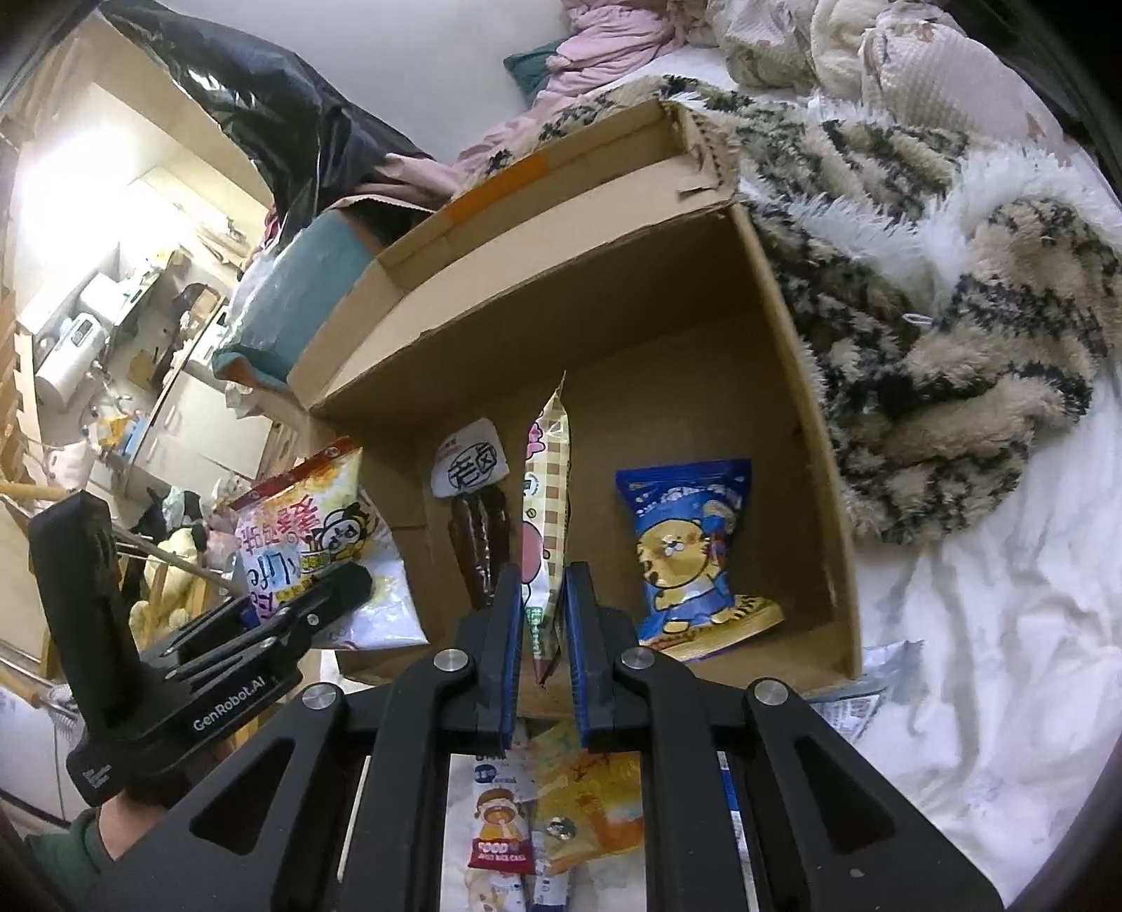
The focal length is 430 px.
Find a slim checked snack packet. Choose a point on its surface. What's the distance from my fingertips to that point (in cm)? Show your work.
Where the fingertips would meet: pixel (547, 586), depth ≈ 12.9 cm
Slim checked snack packet: pixel (548, 504), depth ≈ 11.9 cm
Ahead = object depth - fingertip depth = 11.9 - 12.9 = -1.0 cm
Right of the fingertips ≈ 0.0 cm
Down from the fingertips ≈ -2.6 cm
Straight-line distance = √(ahead² + right² + down²) = √((-1.0)² + 0.0² + (-2.6)²) = 2.8 cm
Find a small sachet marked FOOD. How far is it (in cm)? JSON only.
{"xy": [501, 822], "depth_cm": 19.6}
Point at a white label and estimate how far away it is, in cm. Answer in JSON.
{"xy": [470, 459], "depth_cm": 30.7}
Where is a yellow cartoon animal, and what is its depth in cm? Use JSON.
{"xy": [687, 555], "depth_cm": 18.8}
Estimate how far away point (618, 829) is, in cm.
14.7
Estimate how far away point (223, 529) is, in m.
1.79
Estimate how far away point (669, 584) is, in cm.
18.8
